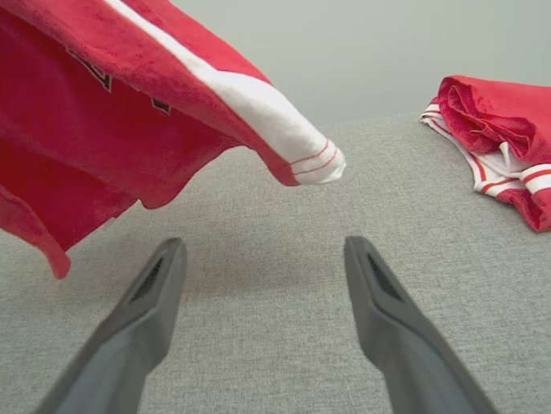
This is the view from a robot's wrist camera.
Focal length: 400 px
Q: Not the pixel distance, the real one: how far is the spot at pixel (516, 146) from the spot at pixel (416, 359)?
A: It comes to 27.0 cm.
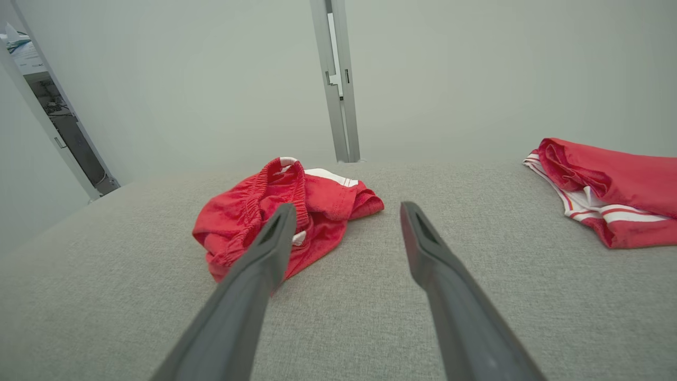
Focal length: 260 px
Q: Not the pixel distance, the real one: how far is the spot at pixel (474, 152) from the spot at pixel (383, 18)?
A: It comes to 42.9 cm.
